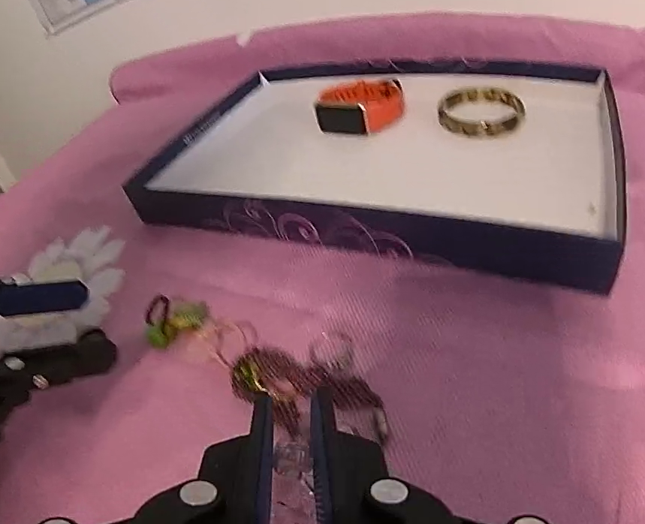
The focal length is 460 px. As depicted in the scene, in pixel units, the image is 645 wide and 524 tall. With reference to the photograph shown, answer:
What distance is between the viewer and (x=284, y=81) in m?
0.396

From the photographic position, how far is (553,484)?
4.92 inches

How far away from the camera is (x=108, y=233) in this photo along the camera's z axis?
316mm

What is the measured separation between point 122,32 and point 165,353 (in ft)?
1.943

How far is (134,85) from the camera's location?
0.601 metres

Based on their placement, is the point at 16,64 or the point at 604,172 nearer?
the point at 604,172

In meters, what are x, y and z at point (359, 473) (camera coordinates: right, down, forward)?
(0.008, 0.042, 0.086)

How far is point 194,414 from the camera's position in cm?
18.3

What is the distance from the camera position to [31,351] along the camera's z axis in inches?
6.53

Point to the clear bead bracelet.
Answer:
(295,475)

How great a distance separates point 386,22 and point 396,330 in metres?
0.335

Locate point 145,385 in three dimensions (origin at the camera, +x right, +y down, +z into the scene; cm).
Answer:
(-8.4, 5.8, 20.2)

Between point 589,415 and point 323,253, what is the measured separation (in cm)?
15.1

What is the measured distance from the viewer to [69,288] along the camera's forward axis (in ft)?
0.764

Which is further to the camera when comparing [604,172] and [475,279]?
[604,172]

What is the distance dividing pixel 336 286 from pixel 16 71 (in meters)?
1.022

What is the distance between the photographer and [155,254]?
280 millimetres

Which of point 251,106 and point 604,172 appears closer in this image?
point 604,172
